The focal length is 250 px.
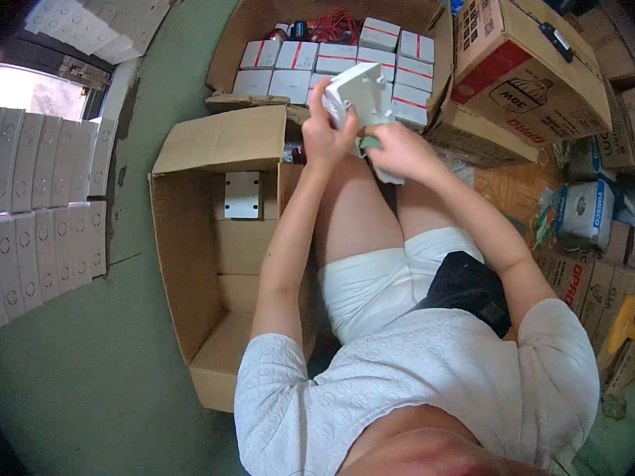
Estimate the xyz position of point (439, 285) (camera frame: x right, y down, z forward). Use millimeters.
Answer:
(200, 79, 361)

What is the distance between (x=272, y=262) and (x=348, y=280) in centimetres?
16.2

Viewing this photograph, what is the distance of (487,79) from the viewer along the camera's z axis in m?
0.406

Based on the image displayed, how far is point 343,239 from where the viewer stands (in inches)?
18.35

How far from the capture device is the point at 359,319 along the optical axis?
42.6cm

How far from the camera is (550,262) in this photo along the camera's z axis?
0.940 m

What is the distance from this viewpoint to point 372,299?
0.432 metres

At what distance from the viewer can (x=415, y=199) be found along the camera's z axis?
49.6 cm

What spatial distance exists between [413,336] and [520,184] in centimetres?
119.6

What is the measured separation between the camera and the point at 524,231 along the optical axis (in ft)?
3.126

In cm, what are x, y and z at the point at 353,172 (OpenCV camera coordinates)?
(6.9, -12.7, 45.8)

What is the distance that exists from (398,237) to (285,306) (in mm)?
287

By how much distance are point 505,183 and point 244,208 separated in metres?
1.161

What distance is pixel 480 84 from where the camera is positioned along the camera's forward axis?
0.431 metres

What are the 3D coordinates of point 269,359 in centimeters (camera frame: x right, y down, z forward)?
(-5.8, 14.1, 25.7)

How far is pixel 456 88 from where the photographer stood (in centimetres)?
47.3

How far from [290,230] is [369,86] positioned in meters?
0.288

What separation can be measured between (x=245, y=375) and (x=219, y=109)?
58.6 centimetres
